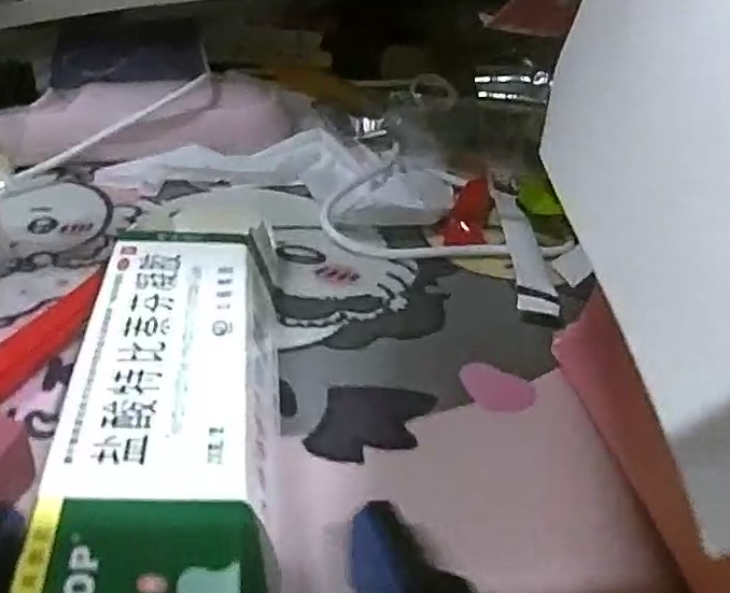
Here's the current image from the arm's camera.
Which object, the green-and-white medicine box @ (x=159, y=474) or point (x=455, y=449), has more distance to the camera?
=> point (x=455, y=449)
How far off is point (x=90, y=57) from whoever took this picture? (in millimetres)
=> roughly 286 millimetres
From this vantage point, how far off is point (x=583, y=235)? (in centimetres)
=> roughly 9.4 centimetres
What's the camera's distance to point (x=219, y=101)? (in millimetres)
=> roughly 257 millimetres
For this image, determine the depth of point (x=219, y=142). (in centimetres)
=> roughly 25.7 centimetres
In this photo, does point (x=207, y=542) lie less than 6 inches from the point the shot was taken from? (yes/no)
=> yes
